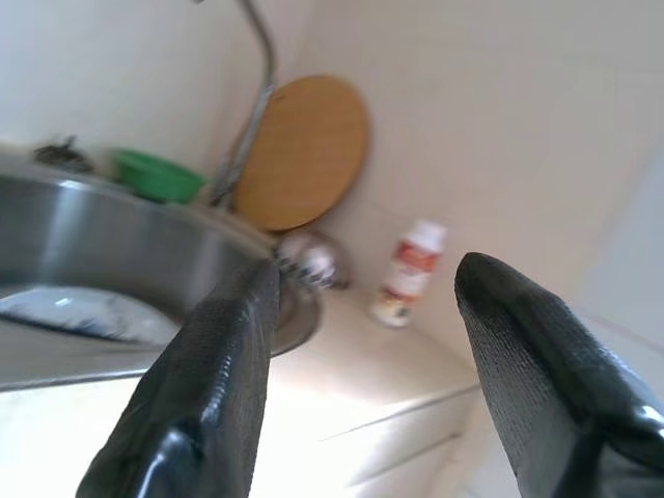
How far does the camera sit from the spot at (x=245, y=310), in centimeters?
roughly 7 centimeters
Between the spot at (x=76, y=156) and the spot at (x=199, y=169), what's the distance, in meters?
roughly 0.22 meters
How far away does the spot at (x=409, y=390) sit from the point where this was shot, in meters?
roughly 0.37 meters
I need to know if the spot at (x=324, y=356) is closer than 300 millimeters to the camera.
no
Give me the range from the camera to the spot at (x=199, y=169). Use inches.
roughly 31 inches
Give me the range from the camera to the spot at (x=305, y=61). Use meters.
roughly 0.79 meters
